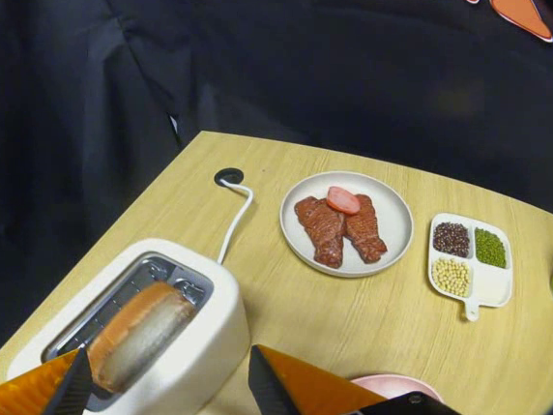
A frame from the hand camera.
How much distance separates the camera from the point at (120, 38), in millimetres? 704
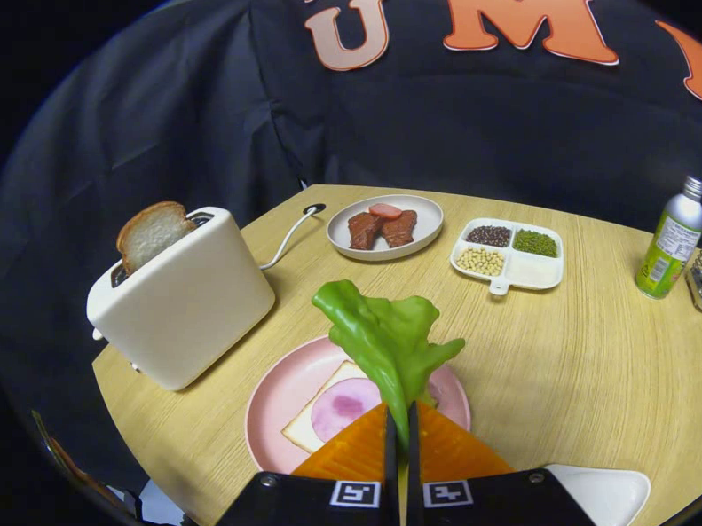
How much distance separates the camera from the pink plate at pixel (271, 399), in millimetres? 251
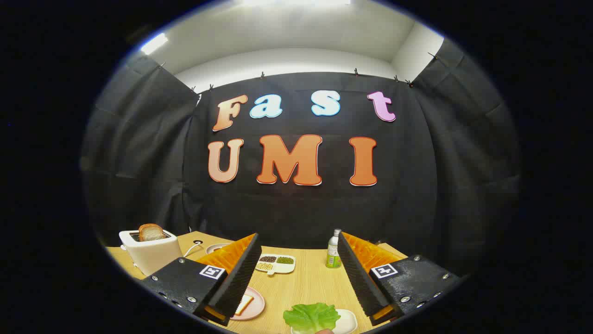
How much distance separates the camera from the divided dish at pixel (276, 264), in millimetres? 480
